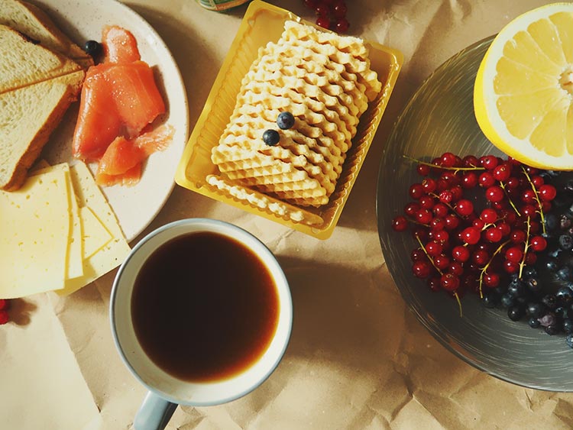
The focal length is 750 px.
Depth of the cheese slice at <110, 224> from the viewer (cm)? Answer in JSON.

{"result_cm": 42.4}

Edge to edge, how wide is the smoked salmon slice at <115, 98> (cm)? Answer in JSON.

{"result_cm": 4.8}

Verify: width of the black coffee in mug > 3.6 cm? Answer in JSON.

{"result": true}

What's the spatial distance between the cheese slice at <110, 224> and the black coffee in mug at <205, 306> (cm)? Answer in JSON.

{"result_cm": 7.6}

